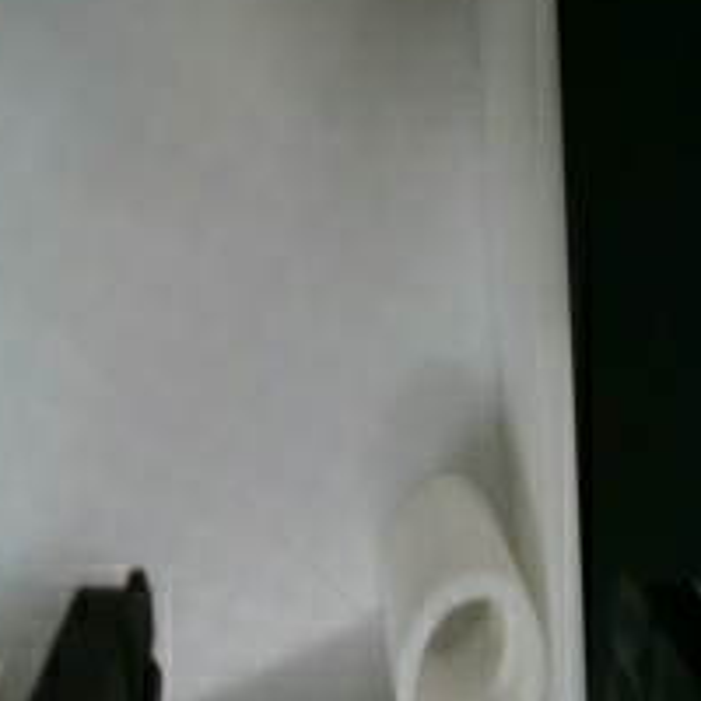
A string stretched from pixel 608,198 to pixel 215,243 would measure 0.093 m.
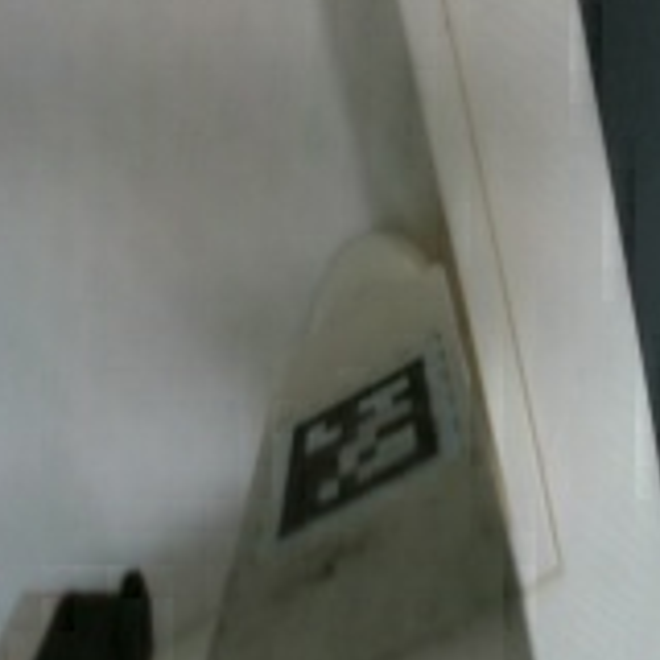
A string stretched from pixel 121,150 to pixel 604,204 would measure 0.096 m.
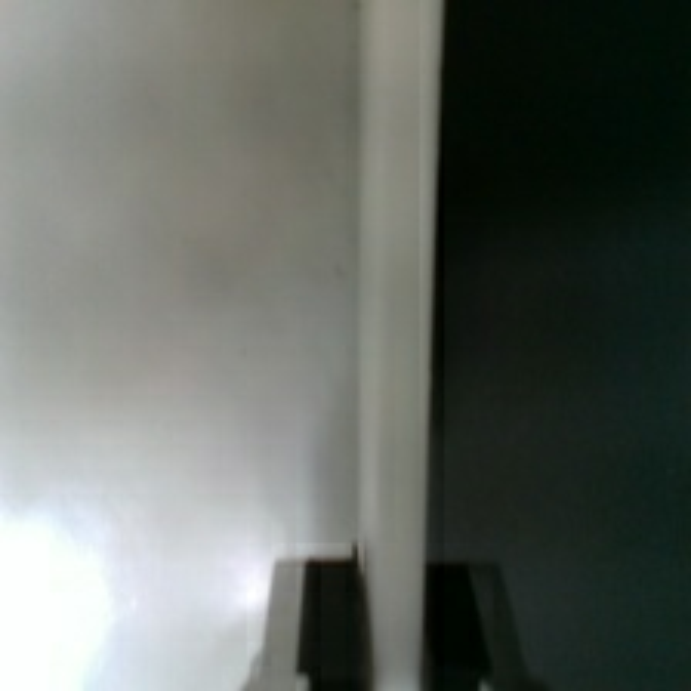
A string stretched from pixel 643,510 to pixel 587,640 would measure 0.022 m.
